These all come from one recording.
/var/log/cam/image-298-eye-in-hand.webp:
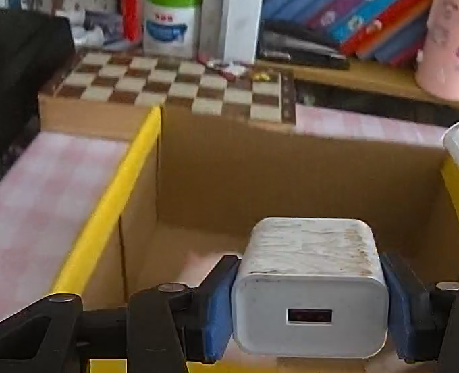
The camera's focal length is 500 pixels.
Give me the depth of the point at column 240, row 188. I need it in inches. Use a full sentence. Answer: The point at column 240, row 188 has a depth from the camera of 15.8 inches.
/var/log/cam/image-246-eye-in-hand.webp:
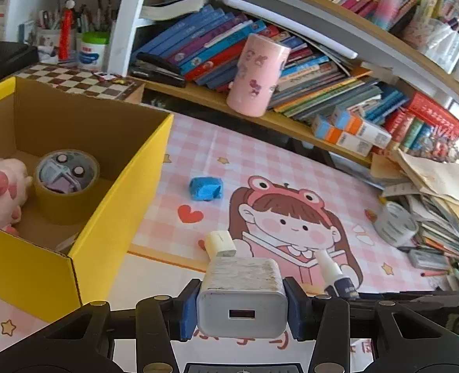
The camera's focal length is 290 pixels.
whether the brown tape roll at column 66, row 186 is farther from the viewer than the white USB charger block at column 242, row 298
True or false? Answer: true
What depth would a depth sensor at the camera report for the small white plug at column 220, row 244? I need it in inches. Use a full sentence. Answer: From the lens, the small white plug at column 220, row 244 is about 12.0 inches away.
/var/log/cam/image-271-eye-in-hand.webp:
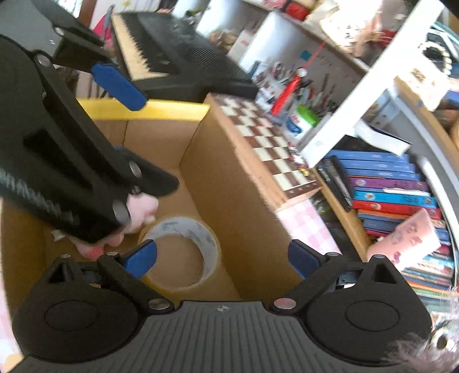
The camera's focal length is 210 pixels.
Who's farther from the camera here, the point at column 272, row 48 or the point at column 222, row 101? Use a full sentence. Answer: For the point at column 272, row 48 versus the point at column 222, row 101, the deeper object is the point at column 272, row 48.
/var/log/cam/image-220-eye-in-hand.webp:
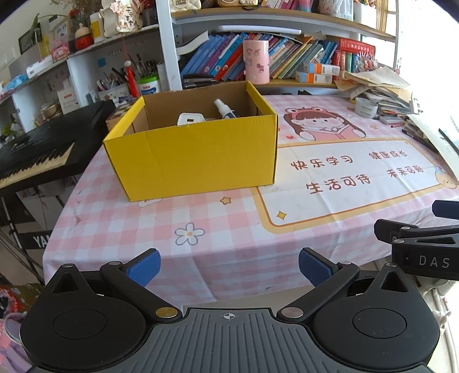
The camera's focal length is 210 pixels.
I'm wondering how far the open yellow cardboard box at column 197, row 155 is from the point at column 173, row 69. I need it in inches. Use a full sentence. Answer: Going straight from the point at column 173, row 69 to the open yellow cardboard box at column 197, row 155 covers 19.5 inches.
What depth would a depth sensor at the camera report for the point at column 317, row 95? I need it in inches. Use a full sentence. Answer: The depth of the point at column 317, row 95 is 30.7 inches.
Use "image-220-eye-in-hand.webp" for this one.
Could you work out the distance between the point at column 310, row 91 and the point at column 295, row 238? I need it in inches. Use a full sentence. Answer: Going straight from the point at column 310, row 91 to the point at column 295, row 238 covers 30.8 inches.
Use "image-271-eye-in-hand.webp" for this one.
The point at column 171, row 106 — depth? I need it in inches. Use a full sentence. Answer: The estimated depth of the point at column 171, row 106 from the camera is 8.5 inches.
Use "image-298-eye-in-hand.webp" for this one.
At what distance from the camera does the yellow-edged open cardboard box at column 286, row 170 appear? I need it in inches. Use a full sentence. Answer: The camera is separated from the yellow-edged open cardboard box at column 286, row 170 by 15.2 inches.
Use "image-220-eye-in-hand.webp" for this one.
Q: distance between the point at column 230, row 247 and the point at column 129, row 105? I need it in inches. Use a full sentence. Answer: The segment joining the point at column 230, row 247 and the point at column 129, row 105 has a length of 22.9 inches.
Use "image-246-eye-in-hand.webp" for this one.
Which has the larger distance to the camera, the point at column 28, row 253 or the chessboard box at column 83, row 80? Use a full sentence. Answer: When the point at column 28, row 253 and the chessboard box at column 83, row 80 are compared by camera distance, the farther is the chessboard box at column 83, row 80.
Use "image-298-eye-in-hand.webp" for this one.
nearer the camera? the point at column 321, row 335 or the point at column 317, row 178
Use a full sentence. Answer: Measured from the camera, the closer of the point at column 321, row 335 and the point at column 317, row 178 is the point at column 321, row 335.
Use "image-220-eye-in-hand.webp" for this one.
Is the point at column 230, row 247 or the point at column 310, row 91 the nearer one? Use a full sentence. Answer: Of the point at column 230, row 247 and the point at column 310, row 91, nearest the camera position is the point at column 230, row 247.
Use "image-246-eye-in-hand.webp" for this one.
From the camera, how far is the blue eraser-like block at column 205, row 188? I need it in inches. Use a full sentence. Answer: The depth of the blue eraser-like block at column 205, row 188 is 15.0 inches.
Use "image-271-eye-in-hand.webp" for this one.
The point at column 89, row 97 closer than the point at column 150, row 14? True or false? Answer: false
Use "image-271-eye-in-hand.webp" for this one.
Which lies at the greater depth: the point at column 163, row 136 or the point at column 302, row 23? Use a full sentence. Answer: Of the point at column 163, row 136 and the point at column 302, row 23, the one with the larger depth is the point at column 302, row 23.
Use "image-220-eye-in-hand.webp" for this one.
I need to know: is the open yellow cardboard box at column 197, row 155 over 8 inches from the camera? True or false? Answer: true
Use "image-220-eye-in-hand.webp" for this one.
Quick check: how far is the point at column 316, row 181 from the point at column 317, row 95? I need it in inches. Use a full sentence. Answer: Between the point at column 316, row 181 and the point at column 317, row 95, the distance is 25.4 inches.
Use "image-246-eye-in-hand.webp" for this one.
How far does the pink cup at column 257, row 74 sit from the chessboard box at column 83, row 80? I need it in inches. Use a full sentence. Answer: The real-world distance between the chessboard box at column 83, row 80 and the pink cup at column 257, row 74 is approximately 13.2 inches.
